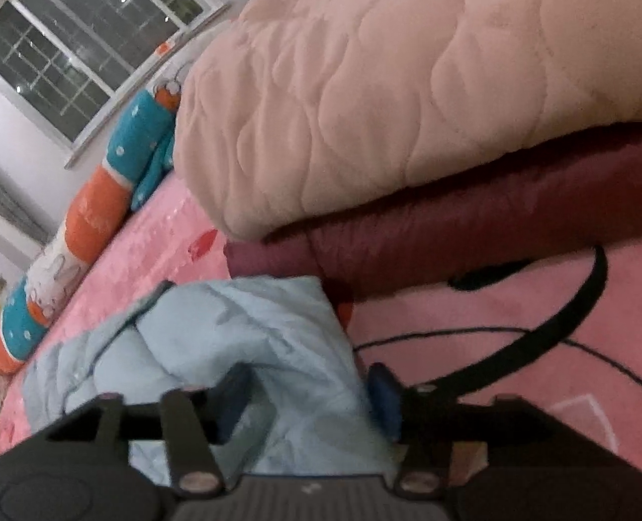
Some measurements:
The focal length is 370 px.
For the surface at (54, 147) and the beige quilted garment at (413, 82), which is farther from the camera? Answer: surface at (54, 147)
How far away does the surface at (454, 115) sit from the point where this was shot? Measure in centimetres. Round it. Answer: 13
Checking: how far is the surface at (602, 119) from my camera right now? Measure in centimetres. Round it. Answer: 11
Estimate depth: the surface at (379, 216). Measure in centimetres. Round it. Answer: 19
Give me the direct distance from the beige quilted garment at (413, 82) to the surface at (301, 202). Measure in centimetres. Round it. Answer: 8
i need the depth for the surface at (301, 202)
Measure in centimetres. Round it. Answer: 18
